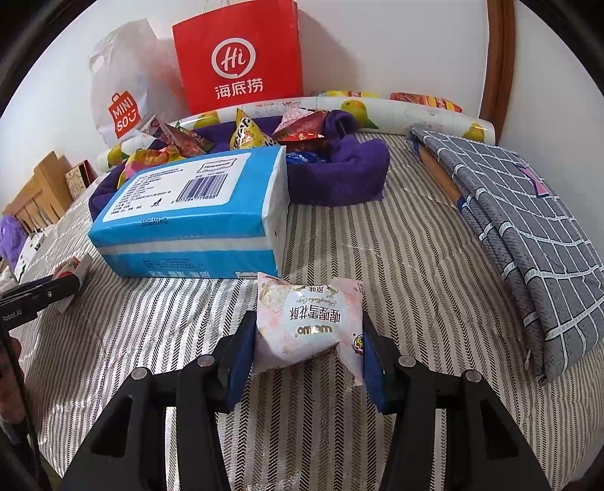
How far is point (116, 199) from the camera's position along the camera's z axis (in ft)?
0.45

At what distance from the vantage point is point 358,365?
3.61 inches

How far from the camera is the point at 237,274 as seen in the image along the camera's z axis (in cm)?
14.7

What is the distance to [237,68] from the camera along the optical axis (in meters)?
0.30

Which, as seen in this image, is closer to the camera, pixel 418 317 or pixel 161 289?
pixel 418 317

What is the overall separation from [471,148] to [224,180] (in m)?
0.33

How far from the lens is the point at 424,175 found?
0.25m

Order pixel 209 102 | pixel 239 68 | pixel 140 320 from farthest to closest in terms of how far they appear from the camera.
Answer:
pixel 209 102 > pixel 239 68 > pixel 140 320

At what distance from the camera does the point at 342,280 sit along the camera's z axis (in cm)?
11.4

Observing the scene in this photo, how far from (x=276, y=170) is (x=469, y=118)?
418mm

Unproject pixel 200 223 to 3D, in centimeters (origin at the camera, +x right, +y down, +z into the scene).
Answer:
(-5.8, -1.8, 11.6)

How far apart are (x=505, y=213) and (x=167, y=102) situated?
0.56 metres

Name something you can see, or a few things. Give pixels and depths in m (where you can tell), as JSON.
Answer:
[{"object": "blue tissue pack", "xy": [196, 211], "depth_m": 0.114}, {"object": "pale pink snowflake-print snack packet", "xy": [310, 321], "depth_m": 0.096}, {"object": "folded grey checked cloth", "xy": [529, 234]}]

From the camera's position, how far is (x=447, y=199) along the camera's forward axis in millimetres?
209

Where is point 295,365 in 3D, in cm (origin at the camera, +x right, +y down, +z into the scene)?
(-0.6, 5.6, 11.1)

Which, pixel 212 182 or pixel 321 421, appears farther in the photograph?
pixel 212 182

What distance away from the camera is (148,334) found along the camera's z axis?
123 mm

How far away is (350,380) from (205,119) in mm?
419
